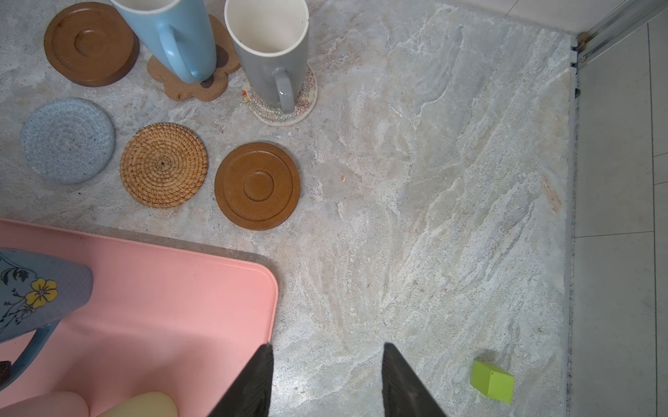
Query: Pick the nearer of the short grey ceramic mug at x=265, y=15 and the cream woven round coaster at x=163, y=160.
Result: the short grey ceramic mug
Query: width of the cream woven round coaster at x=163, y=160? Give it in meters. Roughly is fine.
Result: 0.11 m
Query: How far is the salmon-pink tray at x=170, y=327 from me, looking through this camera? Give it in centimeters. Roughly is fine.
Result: 28 cm
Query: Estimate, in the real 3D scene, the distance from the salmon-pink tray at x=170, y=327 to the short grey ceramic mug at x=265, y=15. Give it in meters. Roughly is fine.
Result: 0.35 m
